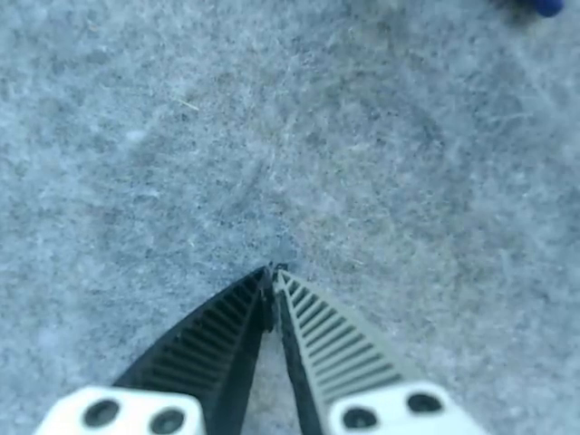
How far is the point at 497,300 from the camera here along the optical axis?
0.384ft

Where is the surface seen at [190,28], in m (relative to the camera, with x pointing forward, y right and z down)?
(0.113, -0.028, -0.049)

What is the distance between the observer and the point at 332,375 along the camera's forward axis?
0.261ft

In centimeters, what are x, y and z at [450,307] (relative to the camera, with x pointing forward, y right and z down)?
(11.8, 4.6, 2.9)

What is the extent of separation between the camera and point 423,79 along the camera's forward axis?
113 millimetres

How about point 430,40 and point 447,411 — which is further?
point 430,40

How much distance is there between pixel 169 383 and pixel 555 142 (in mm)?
114

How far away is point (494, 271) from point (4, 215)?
145 millimetres

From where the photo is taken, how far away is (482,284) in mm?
117

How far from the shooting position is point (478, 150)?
0.113 meters

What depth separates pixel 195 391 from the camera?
7.9 cm

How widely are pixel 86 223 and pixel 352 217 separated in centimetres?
7.8

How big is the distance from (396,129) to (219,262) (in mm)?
63

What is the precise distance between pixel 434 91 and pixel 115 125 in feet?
0.295

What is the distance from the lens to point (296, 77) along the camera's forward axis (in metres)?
0.113

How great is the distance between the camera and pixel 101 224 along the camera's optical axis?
0.121 m

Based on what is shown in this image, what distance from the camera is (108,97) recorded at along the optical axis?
116mm

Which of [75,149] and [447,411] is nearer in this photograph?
[447,411]

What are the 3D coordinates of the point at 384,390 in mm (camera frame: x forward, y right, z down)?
(72, 16, 32)

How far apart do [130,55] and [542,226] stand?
12.4cm

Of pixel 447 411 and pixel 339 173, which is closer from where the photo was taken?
pixel 447 411
